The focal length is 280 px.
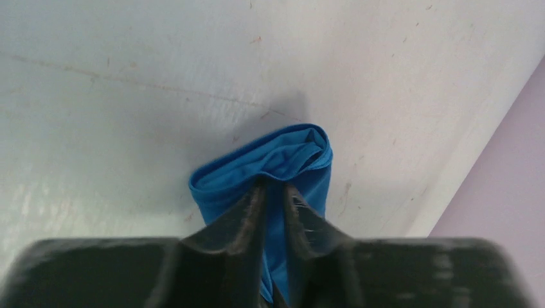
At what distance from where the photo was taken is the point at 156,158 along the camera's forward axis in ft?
0.368

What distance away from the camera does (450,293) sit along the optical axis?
3.0 cm

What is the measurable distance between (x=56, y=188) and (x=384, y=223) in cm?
38.4

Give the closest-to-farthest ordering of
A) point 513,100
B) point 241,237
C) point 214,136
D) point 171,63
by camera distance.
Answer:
point 241,237 → point 171,63 → point 214,136 → point 513,100

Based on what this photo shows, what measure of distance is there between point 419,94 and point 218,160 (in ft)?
0.710

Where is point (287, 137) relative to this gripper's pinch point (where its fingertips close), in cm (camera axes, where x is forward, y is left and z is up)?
(0.2, -0.9, 2.7)

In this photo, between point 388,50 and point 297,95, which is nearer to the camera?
point 297,95

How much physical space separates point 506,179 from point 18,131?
872 mm

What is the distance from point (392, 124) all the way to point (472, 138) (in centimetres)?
39.2

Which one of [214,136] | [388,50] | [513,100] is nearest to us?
[214,136]

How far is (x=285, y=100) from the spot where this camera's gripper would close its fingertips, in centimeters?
4.7

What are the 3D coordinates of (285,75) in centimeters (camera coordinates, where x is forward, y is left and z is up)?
(13.7, -0.6, 4.0)

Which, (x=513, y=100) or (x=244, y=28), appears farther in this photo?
(x=513, y=100)

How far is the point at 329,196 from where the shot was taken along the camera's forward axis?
23.4cm

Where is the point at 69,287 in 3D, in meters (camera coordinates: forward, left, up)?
(0.030, 0.023, -0.015)

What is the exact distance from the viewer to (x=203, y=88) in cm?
11.1

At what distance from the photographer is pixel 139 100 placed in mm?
97

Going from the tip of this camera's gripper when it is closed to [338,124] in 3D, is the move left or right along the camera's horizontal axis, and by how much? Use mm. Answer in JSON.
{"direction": "right", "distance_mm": 46}

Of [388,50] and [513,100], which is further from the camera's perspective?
[513,100]

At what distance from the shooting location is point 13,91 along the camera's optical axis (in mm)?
75

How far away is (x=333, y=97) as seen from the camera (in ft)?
0.563

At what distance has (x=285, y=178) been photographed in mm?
146

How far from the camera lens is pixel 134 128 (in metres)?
0.100

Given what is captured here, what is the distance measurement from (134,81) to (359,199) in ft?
0.797

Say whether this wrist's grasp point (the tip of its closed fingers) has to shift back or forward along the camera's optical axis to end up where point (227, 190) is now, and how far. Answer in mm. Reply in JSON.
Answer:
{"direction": "back", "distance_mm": 18}

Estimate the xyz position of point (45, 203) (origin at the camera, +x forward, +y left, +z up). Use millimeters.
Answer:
(93, 77, -16)

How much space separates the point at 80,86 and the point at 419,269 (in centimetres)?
9.8
